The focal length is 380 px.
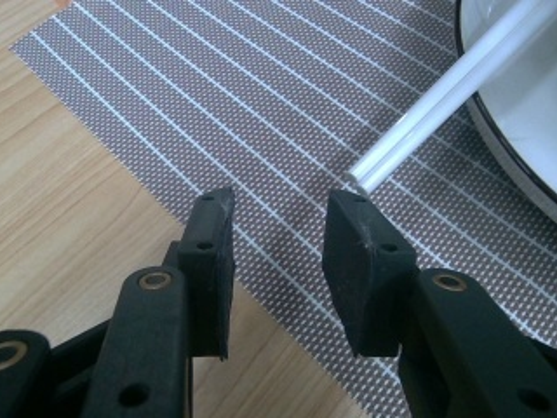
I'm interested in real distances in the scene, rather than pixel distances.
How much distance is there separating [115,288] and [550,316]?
13.6 cm

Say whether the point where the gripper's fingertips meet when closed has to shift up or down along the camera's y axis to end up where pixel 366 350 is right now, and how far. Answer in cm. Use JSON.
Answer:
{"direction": "down", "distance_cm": 2.2}

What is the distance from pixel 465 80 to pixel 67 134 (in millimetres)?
145

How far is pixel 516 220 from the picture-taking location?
132 millimetres

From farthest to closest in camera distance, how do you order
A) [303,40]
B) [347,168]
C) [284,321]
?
[303,40]
[347,168]
[284,321]

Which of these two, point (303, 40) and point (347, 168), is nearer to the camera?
point (347, 168)

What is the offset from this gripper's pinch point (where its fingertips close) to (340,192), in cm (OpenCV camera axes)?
(1.6, -1.2, -1.4)

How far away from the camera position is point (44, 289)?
123 mm

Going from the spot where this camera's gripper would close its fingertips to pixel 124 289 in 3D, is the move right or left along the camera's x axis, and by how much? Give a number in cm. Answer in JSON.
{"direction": "left", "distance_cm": 2.7}

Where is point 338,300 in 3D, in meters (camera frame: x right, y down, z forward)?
(0.014, 0.022, 0.092)

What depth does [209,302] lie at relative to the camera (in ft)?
0.250

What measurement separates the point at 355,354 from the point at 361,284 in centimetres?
1.6

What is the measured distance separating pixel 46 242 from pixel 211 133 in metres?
0.073

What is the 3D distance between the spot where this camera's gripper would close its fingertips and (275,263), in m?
0.016

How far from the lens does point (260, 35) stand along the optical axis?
0.544ft

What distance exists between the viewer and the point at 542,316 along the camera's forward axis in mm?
120

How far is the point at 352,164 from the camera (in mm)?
140

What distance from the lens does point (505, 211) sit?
5.22 inches

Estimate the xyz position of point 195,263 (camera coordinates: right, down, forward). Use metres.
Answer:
(-0.016, 0.011, 0.074)

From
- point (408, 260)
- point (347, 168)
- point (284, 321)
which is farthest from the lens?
point (347, 168)

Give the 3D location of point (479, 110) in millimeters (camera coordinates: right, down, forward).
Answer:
(57, -28, 113)

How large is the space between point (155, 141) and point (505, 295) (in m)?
0.131

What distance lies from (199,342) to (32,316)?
7.7 cm

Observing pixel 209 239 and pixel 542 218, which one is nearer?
pixel 209 239

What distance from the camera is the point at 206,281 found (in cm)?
7.5

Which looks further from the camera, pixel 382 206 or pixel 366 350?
pixel 382 206

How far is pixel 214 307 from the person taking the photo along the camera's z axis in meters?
0.077
